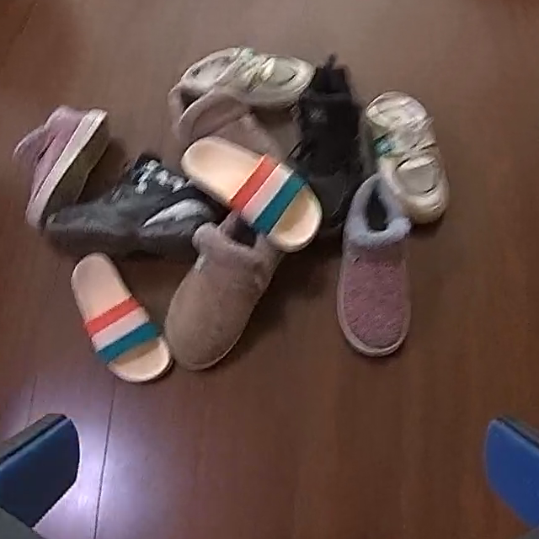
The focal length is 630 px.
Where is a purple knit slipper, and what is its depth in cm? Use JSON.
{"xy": [373, 287], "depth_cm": 88.0}
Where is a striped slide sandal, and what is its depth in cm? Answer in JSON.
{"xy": [120, 321], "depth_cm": 93.4}
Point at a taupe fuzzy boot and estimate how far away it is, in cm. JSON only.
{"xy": [217, 298], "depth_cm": 85.6}
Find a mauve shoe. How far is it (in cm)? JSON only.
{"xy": [64, 155], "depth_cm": 101.8}
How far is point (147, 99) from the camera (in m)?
1.160
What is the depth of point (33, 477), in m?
0.102
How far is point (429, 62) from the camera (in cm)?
110.0
